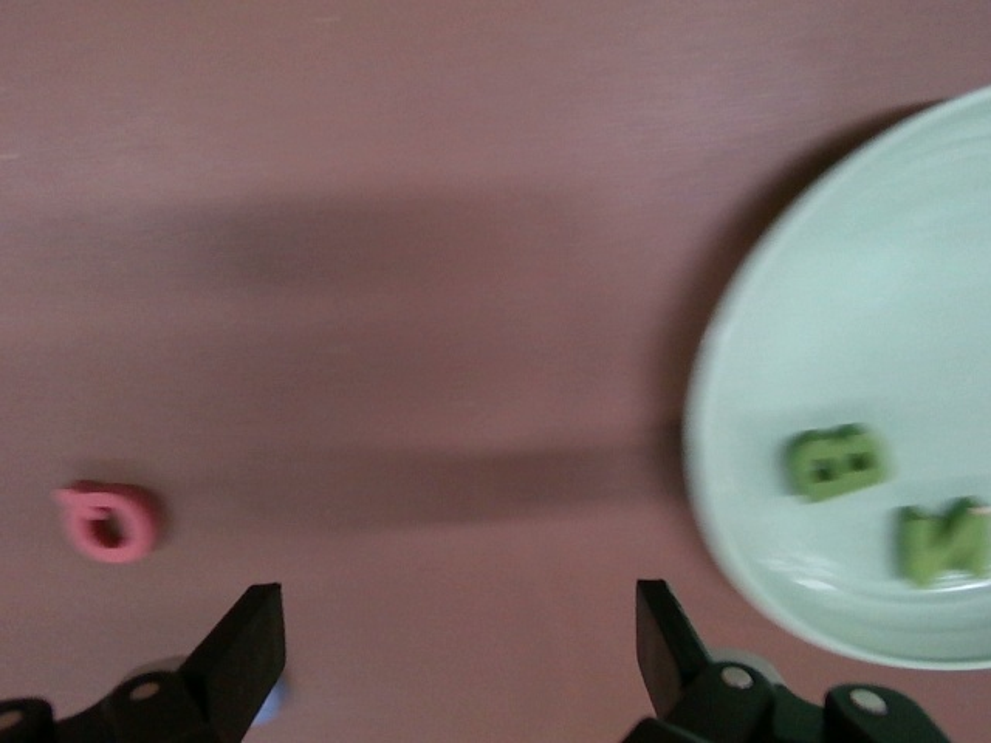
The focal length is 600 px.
How far am I from the pale mint green plate @ [855, 316], measured at the fingertips? Tell me briefly. Answer: Looks like 15.7 centimetres.
